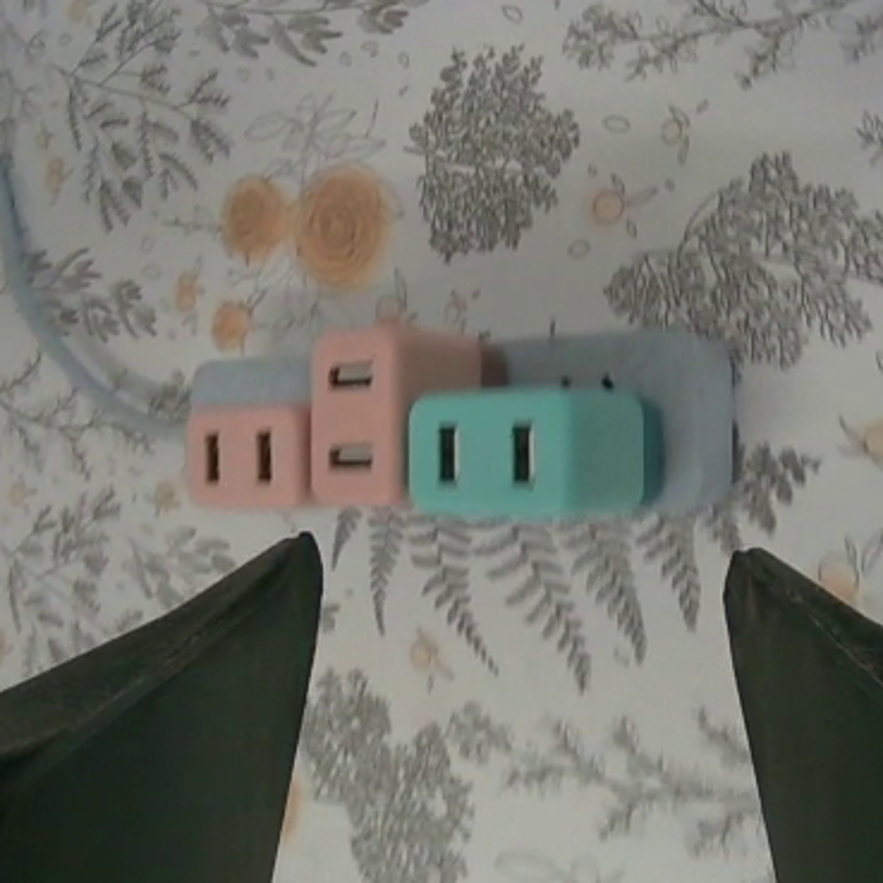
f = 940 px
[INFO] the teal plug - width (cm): 2.5
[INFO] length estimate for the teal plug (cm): 5.6
